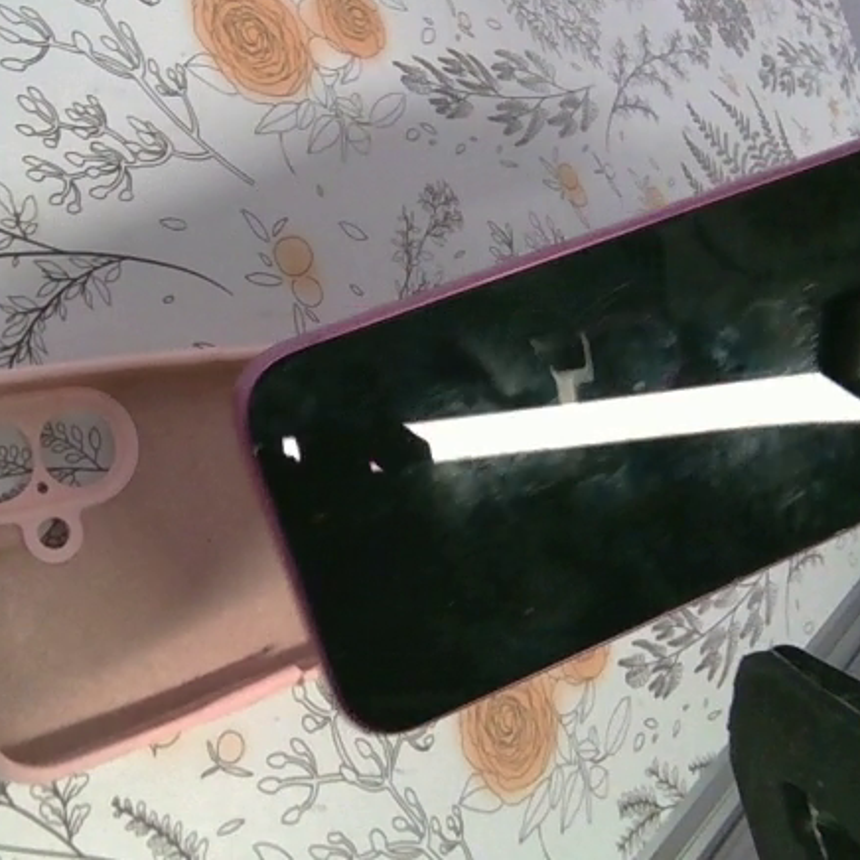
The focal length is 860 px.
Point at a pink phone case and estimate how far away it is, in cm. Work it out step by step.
Pixel: (75, 596)
Edges: (70, 363), (144, 746)
Apparent size = sqrt((144 - 70)**2 + (746 - 363)**2) = 390 px
Real size ~ 7.7 cm
Depth = focal length * real size / apparent size = 860 * 7.7 / 390 = 17.0 cm
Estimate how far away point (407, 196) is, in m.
0.260
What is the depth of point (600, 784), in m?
0.252
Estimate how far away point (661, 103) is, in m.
0.374
